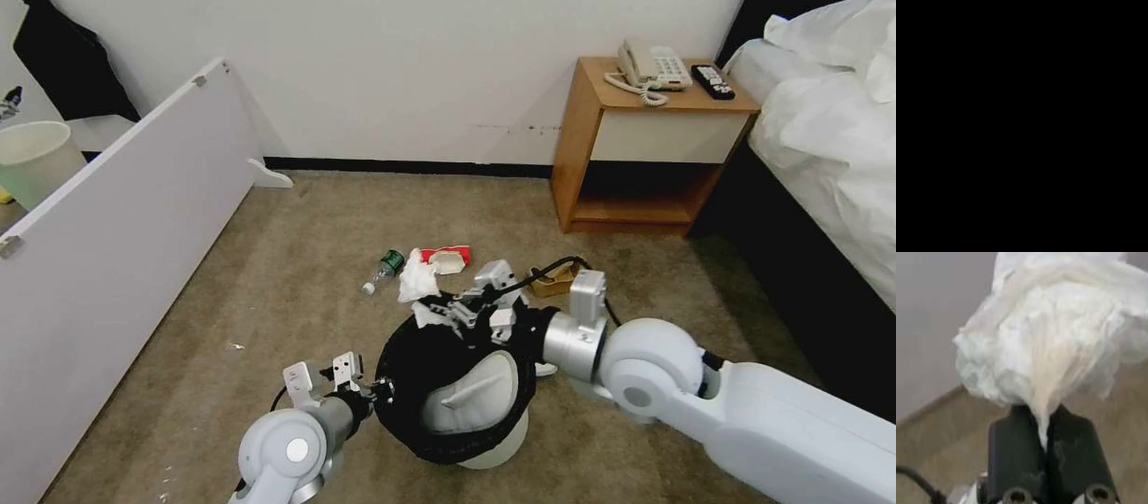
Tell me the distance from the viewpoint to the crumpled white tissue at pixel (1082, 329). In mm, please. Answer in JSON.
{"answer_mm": 109}
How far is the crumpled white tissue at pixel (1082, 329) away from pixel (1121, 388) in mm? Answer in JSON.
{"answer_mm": 777}
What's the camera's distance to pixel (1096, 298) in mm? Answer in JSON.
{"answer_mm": 113}
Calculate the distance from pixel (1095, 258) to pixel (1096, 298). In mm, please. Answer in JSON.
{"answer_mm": 14}
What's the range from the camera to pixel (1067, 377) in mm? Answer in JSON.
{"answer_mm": 110}
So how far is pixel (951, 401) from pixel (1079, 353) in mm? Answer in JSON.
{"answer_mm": 857}
